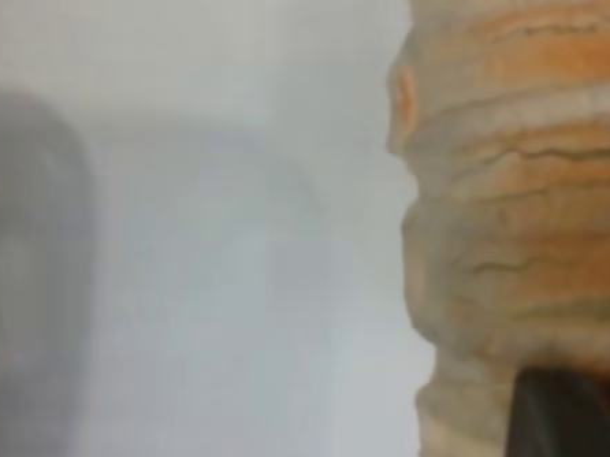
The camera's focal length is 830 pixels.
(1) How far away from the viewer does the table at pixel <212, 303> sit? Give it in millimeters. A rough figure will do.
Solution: 226 mm
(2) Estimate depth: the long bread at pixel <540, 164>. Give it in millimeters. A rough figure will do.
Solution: 115 mm
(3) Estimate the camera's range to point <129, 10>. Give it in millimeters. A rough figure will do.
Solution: 237 mm
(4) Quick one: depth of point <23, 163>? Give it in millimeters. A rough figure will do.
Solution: 239 mm
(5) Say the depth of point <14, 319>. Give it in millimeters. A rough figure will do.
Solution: 235 mm
